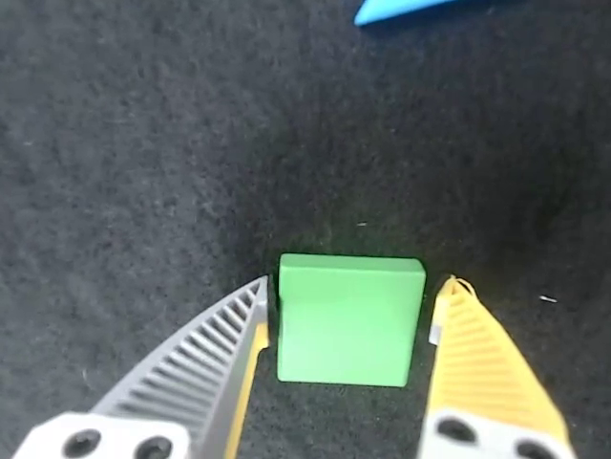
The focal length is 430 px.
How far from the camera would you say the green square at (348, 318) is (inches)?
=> 4.1 in
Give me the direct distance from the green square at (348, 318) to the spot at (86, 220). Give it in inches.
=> 2.7 in
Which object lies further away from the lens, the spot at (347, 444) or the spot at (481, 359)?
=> The spot at (347, 444)
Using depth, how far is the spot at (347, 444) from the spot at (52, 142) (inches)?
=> 4.5 in
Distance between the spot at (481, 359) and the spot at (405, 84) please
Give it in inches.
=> 2.4 in
